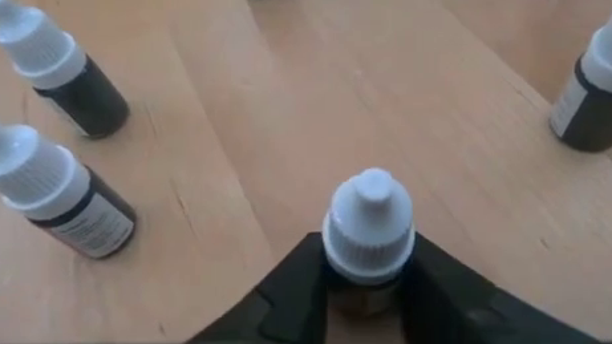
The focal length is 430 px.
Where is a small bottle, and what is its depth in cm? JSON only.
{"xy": [52, 189], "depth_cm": 9.0}
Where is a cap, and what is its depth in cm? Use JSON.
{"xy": [368, 225], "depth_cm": 7.6}
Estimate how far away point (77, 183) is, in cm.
9.4
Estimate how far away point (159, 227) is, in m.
0.114
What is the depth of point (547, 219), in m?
0.103
